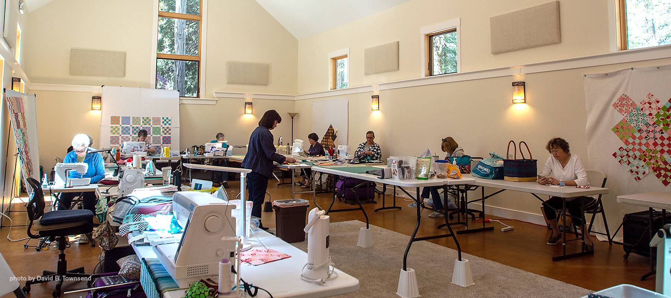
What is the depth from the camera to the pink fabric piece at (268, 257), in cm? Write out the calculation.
Edges: (240, 256), (291, 256)
True size parallel to the image plane ~ 23.5 cm
Apparent size = 291 - 240 = 51 px
Focal length ~ 400 px
Distance from the camera = focal length * true size / apparent size = 400 * 23.5 / 51 = 184.3 cm
